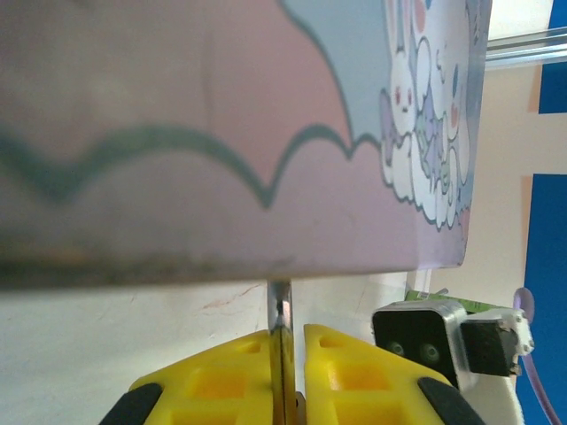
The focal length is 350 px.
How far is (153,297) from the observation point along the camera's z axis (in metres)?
0.105

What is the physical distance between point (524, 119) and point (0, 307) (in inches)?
29.31

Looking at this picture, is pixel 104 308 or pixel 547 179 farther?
pixel 547 179

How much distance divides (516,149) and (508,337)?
565 millimetres

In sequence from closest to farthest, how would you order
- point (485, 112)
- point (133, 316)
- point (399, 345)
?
point (133, 316) < point (399, 345) < point (485, 112)

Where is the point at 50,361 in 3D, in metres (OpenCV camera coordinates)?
(-0.055, 0.036, 0.082)

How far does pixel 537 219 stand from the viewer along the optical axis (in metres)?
0.558

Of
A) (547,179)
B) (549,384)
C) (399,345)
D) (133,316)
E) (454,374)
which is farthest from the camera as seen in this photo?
(547,179)

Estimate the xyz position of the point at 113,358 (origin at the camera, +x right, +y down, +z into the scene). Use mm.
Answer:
(-47, 41, 96)

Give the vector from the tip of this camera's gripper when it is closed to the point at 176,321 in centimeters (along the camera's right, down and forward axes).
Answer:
(-3.7, 0.2, 2.0)

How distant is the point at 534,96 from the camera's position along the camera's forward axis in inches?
24.09

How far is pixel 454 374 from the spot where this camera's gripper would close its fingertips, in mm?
105

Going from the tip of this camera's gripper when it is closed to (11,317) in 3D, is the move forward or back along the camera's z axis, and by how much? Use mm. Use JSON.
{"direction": "back", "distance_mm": 19}

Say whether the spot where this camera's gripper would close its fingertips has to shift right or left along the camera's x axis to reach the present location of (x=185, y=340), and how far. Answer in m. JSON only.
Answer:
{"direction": "left", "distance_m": 0.035}

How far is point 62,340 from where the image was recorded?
84 mm

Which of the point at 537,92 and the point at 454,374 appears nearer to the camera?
the point at 454,374

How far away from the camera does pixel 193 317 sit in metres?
0.120

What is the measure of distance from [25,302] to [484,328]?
6.67 inches

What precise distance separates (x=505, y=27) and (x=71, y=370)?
77.7 centimetres

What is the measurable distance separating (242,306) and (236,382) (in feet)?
0.252

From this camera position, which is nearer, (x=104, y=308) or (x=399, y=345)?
(x=104, y=308)

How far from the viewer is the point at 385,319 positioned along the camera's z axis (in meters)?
0.182

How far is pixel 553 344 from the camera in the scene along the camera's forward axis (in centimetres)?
50.6

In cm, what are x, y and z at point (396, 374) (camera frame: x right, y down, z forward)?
(2.1, 3.1, 6.4)

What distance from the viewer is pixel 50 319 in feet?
0.265

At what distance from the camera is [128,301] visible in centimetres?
9.8

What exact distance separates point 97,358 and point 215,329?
0.046m
